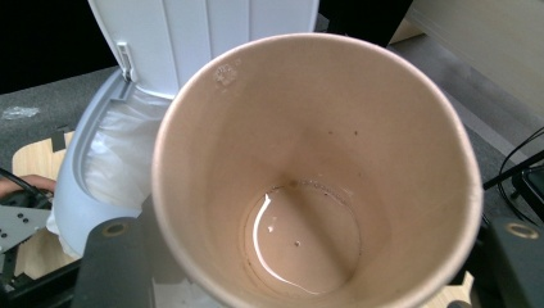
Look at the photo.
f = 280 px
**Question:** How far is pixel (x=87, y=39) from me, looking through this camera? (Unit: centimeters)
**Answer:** 122.2cm

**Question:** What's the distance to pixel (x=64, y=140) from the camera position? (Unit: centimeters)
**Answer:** 50.0cm

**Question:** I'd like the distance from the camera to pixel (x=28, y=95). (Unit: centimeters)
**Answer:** 141.2cm

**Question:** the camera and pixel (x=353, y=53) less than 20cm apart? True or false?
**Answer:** true

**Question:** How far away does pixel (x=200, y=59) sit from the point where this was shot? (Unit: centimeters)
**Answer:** 24.0cm

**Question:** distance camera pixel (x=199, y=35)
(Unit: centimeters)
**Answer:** 22.5cm

